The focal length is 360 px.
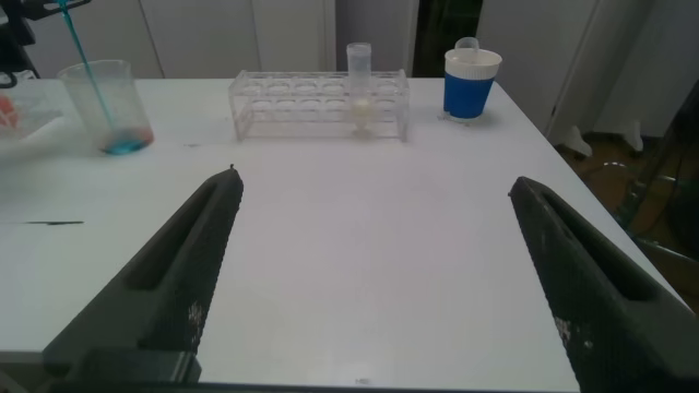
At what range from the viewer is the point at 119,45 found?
130.7cm

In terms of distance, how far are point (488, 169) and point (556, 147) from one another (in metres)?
1.56

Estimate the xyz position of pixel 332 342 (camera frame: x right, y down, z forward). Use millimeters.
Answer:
(-11, 107, 267)

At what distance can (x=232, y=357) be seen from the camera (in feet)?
0.85

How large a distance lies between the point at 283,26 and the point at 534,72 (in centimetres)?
105.9

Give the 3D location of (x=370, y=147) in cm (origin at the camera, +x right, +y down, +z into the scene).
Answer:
(3.2, -7.1, 48.0)

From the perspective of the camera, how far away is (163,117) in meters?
0.56

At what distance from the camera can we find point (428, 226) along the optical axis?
360 mm

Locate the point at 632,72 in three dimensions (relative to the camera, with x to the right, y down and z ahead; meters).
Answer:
(1.339, -0.599, 1.643)

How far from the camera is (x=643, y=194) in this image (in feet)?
3.29

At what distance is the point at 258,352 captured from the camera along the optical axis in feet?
0.86

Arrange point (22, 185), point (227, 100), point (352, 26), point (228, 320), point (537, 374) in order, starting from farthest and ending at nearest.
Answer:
point (352, 26)
point (227, 100)
point (22, 185)
point (228, 320)
point (537, 374)

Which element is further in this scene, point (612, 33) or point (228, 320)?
point (612, 33)

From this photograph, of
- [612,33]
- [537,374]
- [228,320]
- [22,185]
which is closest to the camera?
[537,374]

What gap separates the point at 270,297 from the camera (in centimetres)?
29.7

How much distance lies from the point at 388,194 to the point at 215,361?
9.34 inches

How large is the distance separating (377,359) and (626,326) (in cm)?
21.0

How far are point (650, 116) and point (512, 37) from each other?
3.013 ft

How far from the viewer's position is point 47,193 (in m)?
0.41

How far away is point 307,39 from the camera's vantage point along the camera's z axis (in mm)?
1118

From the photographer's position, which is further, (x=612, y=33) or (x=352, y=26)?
(x=612, y=33)

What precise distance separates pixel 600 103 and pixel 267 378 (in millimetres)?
2060

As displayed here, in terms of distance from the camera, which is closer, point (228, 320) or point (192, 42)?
point (228, 320)
